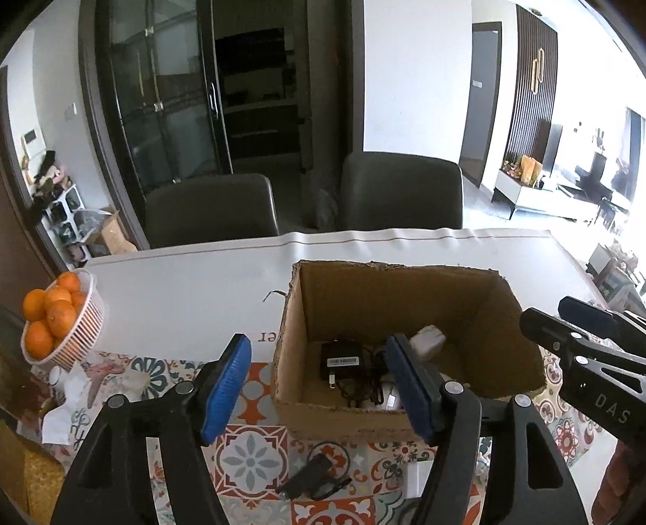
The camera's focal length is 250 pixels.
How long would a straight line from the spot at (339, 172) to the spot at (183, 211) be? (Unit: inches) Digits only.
45.6
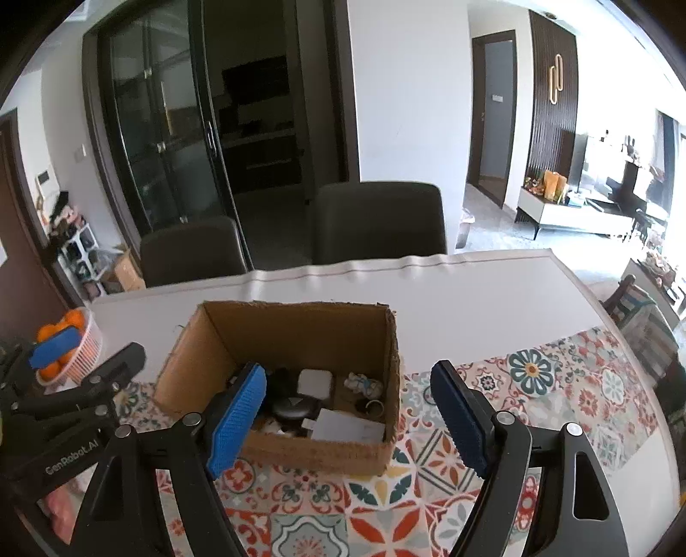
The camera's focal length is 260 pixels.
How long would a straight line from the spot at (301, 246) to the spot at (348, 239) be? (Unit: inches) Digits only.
53.7
